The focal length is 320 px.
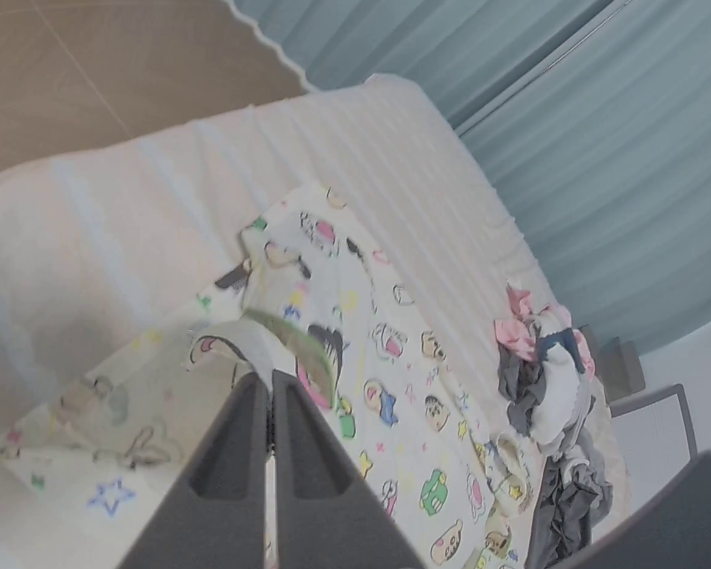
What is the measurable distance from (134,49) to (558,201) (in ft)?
5.95

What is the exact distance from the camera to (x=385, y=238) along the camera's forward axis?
1.390 feet

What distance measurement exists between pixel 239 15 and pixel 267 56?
35.5 cm

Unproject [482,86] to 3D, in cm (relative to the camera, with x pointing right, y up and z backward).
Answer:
(57.2, 77.0, -114.5)

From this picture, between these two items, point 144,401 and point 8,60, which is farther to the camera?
point 8,60

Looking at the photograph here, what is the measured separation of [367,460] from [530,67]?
142.4 centimetres

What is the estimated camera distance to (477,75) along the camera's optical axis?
3.689ft

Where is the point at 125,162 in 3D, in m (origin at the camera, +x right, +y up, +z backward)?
(-0.177, 0.091, -0.190)

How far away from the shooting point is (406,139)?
66.3cm

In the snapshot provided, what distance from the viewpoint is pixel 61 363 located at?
4.74 inches

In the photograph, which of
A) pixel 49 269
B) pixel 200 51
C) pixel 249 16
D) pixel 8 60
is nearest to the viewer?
pixel 49 269

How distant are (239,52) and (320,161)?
115.1cm

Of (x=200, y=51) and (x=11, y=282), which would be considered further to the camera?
(x=200, y=51)

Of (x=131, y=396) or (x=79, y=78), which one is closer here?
(x=131, y=396)

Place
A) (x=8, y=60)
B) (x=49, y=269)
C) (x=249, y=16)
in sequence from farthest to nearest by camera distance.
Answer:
1. (x=249, y=16)
2. (x=8, y=60)
3. (x=49, y=269)

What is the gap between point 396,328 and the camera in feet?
1.15

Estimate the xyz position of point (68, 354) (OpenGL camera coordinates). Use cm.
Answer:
(-14.6, -4.7, -12.5)

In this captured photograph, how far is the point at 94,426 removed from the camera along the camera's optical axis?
0.398 feet

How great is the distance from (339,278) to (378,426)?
0.14m

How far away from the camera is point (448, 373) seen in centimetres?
38.3

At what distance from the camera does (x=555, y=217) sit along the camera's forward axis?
4.587 feet

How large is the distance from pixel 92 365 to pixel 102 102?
2.689 feet

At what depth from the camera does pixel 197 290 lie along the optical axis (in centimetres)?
20.5
